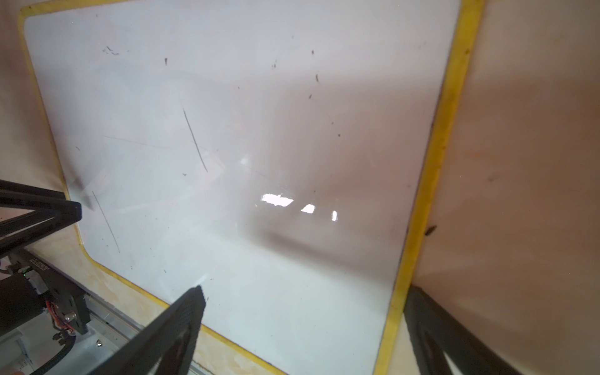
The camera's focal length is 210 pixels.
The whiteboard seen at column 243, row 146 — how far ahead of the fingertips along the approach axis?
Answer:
About 0.045 m
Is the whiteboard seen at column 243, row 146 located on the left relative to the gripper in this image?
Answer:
Yes
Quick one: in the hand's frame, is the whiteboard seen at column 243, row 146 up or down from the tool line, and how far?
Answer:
Up: 0.054 m
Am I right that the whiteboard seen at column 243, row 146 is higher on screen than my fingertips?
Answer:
Yes
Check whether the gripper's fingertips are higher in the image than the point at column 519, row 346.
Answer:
Yes
